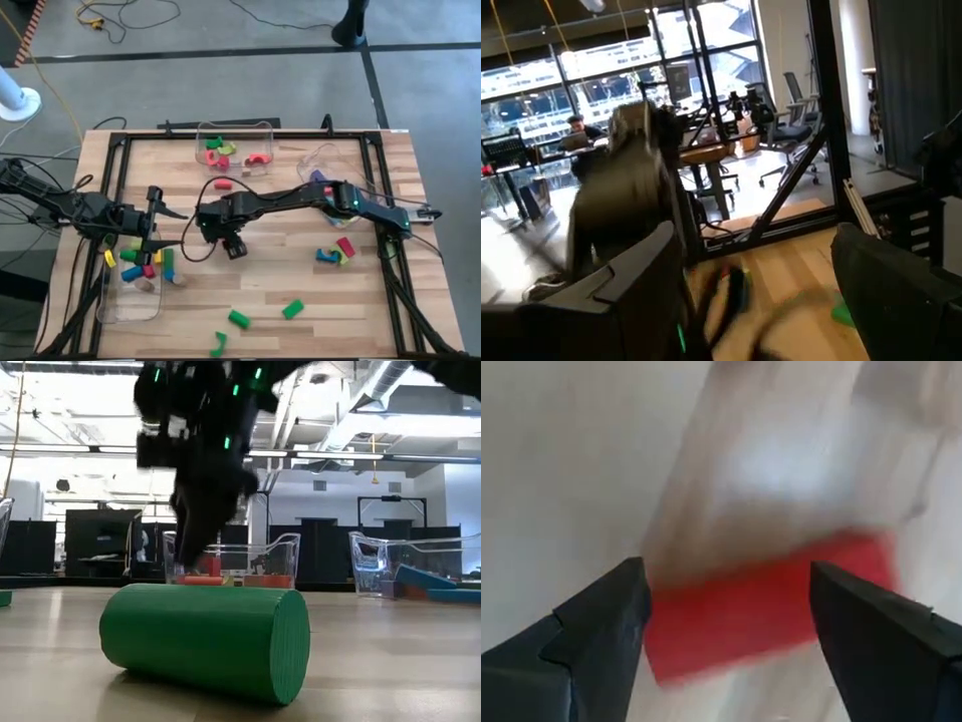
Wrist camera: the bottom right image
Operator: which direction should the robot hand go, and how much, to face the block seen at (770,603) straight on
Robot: Right: 1.4 cm; down: 1.7 cm
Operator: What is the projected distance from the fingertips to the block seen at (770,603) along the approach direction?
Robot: 1.4 cm
